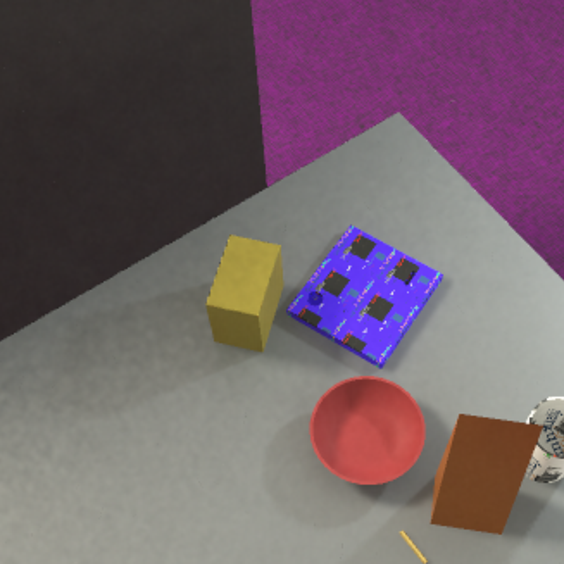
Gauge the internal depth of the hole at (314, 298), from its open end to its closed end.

approximately 0.8 centimeters

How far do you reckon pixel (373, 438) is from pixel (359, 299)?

approximately 14.8 centimeters

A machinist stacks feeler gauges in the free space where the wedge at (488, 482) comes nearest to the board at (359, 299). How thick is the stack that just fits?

approximately 12.0 centimeters

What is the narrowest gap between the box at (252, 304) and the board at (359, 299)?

approximately 1.2 centimeters

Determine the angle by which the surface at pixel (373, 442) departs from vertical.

approximately 90 degrees

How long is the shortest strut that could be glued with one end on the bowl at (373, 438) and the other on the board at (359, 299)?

approximately 2.6 centimeters

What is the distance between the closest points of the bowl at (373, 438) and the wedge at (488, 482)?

approximately 2.0 centimeters

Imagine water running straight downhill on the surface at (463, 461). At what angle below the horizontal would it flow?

approximately 74 degrees

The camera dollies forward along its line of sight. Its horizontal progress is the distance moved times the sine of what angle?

approximately 31 degrees

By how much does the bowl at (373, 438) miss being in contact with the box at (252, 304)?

approximately 8.2 centimeters

